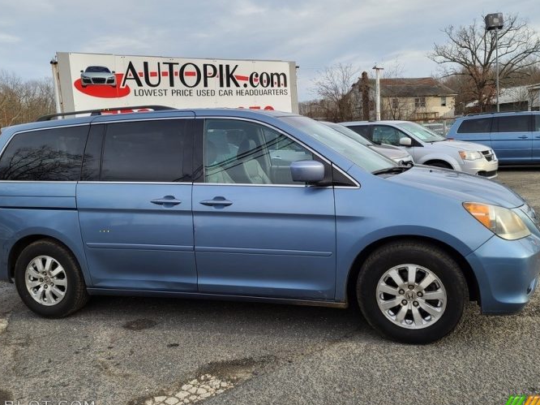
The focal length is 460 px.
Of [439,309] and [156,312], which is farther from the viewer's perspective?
[156,312]

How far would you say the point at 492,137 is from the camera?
45.5 feet

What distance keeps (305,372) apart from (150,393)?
996 millimetres

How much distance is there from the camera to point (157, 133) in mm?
3920

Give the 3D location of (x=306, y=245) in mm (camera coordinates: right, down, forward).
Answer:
(271, 315, 3433)

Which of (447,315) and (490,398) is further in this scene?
(447,315)

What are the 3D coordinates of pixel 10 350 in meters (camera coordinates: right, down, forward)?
(-2.04, 1.16, 3.65)

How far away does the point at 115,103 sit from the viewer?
11750 millimetres

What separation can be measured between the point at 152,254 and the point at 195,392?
127cm

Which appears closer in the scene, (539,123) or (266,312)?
(266,312)

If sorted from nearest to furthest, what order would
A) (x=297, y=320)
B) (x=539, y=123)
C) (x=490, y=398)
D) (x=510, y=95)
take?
(x=490, y=398) < (x=297, y=320) < (x=539, y=123) < (x=510, y=95)

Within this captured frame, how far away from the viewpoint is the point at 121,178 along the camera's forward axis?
3.94 meters

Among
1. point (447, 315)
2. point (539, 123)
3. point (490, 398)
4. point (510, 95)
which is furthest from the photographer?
point (510, 95)

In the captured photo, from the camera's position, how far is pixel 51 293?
13.8ft

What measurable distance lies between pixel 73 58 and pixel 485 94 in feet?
156

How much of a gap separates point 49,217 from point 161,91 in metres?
8.80

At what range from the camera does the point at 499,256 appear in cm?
313

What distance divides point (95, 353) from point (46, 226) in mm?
1263

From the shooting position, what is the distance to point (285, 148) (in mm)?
3668

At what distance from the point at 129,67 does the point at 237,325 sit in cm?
963

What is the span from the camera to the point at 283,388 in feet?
9.55

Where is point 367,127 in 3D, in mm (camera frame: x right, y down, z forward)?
(2348, -1817, 11170)

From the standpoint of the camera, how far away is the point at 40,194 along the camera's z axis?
412 centimetres
